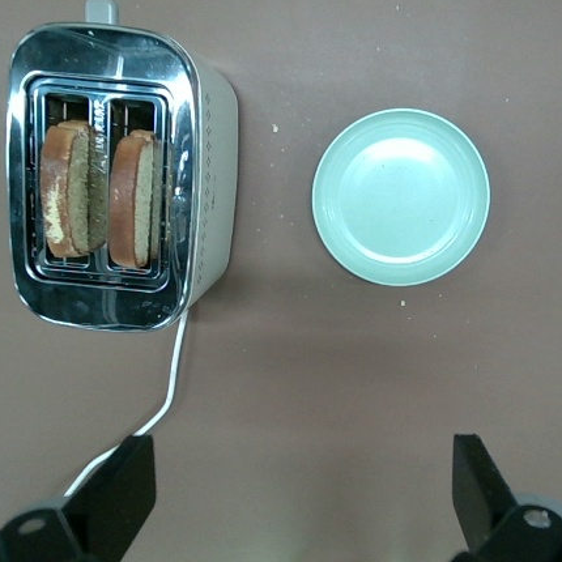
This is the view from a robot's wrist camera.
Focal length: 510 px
- how far in front of the tool tip is the mint-green plate at pixel (401, 186), along the approach
I need it in mm.
- Estimated 426 mm.
- where's the slice at pixel (131, 177) from the tool tip, lateral vertical and depth
I need it in mm.
- 141 mm left, 100 mm up and 214 mm forward to get there.
- Can you confirm the mint-green plate at pixel (401, 186) lies to the right of the end effector?
- yes
